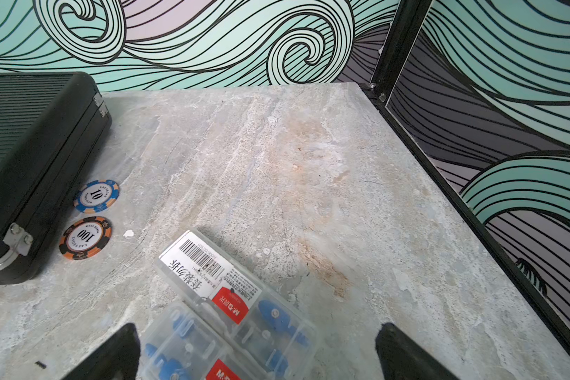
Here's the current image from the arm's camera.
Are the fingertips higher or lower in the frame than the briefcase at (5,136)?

lower

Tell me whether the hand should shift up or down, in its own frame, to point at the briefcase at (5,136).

up

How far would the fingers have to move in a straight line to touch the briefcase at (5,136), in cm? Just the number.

25.8

